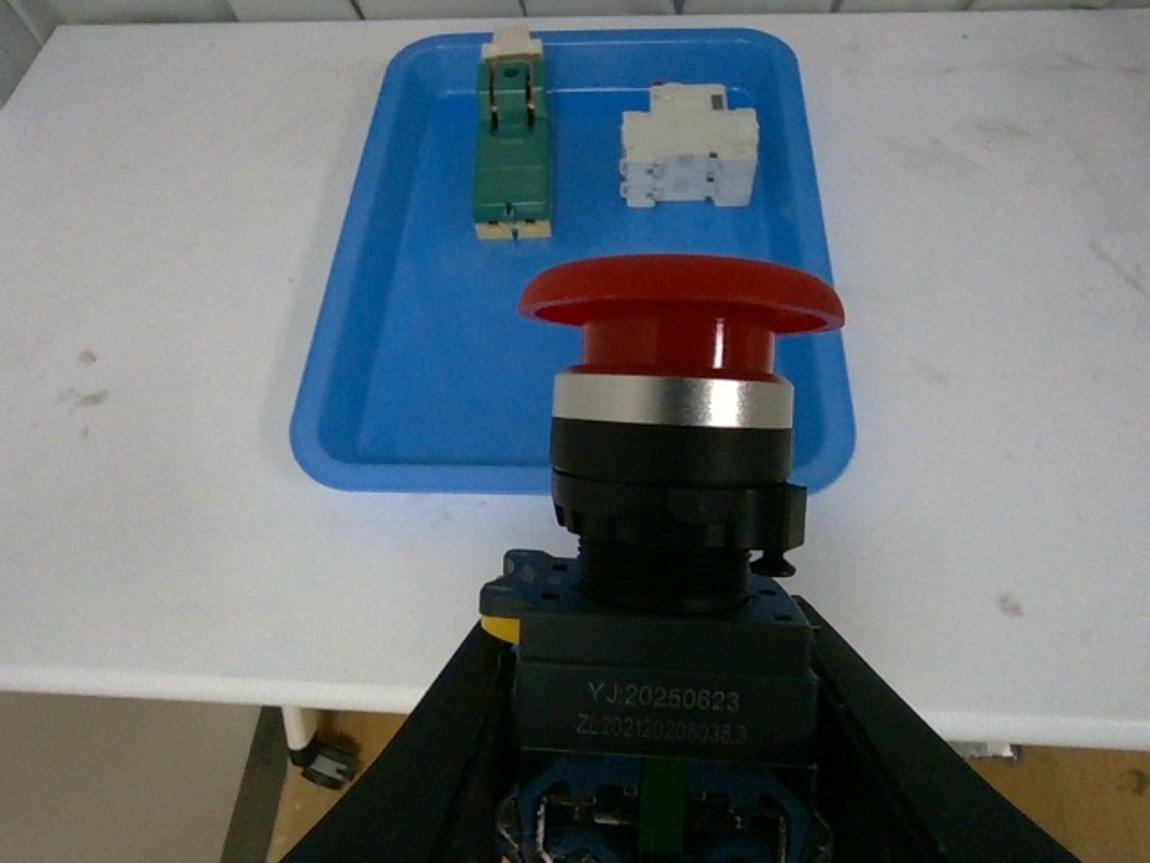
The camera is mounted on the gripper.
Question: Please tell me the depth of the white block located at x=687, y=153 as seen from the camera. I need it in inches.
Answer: approximately 16.1 inches

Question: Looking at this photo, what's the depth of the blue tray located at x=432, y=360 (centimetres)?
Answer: approximately 39.7 centimetres

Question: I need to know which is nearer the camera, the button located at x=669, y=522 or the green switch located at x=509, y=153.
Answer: the button

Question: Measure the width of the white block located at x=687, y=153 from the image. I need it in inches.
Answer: approximately 3.0 inches

